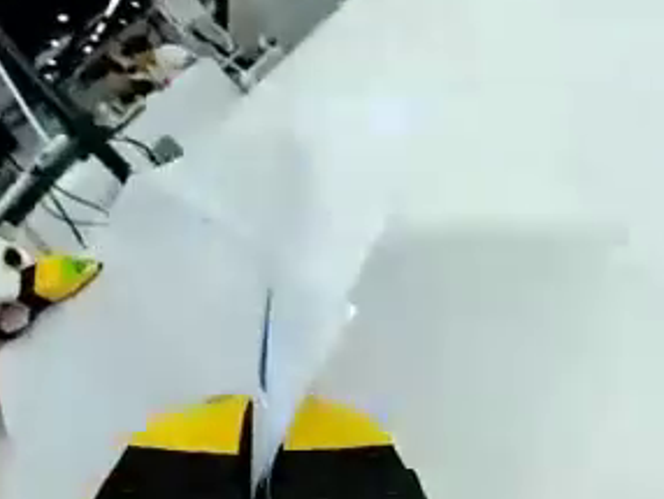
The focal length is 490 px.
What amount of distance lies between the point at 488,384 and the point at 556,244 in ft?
0.17

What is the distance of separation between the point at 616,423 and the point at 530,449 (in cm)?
2.3

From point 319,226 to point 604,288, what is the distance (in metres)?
0.17

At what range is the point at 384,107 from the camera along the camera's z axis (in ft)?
1.09

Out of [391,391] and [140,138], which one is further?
[140,138]

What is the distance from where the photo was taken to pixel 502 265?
16.5 cm

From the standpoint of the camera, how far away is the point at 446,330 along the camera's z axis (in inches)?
6.34

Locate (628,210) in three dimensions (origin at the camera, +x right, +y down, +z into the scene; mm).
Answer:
(100, -9, 142)

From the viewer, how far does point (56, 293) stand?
1.018 ft

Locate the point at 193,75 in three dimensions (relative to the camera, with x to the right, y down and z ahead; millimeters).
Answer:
(-588, -747, 1949)

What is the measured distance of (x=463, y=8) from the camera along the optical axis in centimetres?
38.2

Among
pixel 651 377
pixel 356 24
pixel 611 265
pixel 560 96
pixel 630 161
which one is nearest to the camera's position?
pixel 651 377

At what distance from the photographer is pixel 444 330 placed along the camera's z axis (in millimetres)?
162

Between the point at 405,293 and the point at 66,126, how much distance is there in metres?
0.79

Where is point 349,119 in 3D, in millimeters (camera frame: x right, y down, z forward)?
(14, -97, 358)

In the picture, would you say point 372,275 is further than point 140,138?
No

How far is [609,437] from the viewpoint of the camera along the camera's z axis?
0.10m

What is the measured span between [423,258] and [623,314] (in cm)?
9.0

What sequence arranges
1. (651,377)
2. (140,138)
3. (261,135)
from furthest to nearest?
1. (140,138)
2. (261,135)
3. (651,377)

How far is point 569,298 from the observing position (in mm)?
137

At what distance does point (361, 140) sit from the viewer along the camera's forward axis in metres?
0.32

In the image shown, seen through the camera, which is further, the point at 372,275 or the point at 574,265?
the point at 372,275
